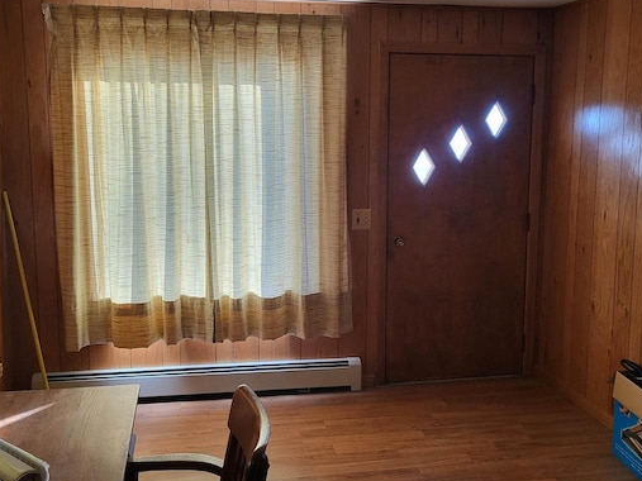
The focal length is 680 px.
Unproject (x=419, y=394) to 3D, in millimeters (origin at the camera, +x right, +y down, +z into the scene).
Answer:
(598, 931, 4112)

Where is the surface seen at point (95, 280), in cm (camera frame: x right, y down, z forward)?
(-124, 22, 383)

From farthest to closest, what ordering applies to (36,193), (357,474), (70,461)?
(36,193) > (357,474) > (70,461)

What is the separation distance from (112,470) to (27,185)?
252 cm

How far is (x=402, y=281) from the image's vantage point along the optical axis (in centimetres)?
419

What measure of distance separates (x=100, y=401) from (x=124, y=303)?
1.80 meters

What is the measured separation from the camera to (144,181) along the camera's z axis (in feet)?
12.4

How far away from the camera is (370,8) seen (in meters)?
3.93

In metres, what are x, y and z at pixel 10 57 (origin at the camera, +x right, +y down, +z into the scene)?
(-1.63, -0.97, 3.67)

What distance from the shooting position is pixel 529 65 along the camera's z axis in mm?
4127

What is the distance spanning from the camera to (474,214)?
4201 millimetres

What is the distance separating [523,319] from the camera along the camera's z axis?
14.3ft

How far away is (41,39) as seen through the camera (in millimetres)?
3682

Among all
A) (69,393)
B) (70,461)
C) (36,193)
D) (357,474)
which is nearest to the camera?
(70,461)

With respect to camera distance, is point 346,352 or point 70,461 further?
point 346,352

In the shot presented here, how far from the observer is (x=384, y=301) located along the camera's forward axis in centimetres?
419

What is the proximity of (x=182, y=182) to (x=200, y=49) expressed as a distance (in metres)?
0.73

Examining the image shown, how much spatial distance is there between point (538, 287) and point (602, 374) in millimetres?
788

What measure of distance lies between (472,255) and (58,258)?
242 cm

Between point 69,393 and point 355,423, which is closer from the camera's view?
point 69,393

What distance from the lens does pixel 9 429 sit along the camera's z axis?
75.5 inches

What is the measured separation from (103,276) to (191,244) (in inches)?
20.1
